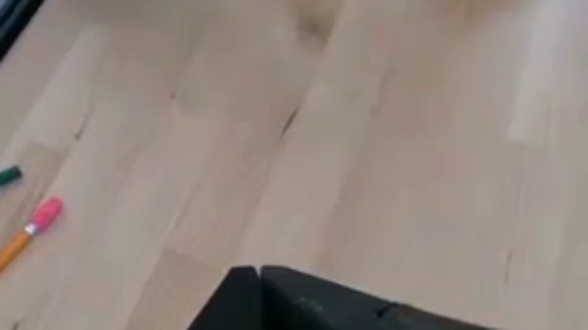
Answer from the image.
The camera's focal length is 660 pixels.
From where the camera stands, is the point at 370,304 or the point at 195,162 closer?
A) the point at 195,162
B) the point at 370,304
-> B
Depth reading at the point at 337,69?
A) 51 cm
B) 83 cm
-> A
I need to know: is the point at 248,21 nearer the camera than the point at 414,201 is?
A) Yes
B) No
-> B
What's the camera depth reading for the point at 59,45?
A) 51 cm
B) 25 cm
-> A
